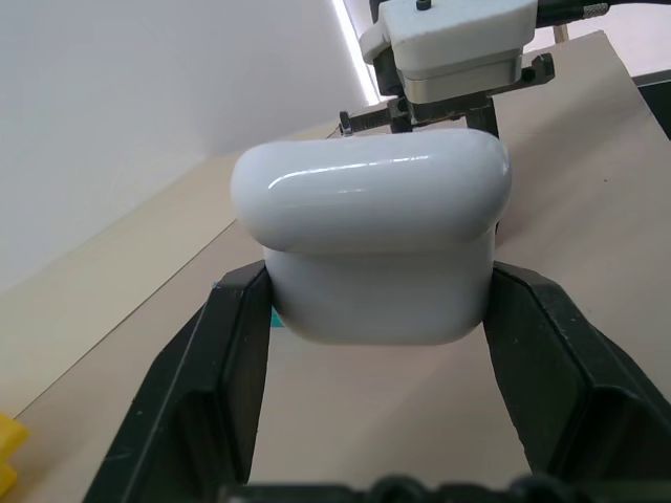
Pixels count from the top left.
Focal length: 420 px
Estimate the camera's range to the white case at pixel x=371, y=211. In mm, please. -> 72 millimeters.
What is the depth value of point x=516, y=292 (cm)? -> 7.9 centimeters.
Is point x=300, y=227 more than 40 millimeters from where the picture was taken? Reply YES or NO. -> YES.
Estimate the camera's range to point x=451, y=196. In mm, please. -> 68 millimeters.
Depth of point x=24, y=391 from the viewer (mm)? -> 293 millimeters.
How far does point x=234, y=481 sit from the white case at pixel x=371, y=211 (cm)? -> 5.2 centimeters.
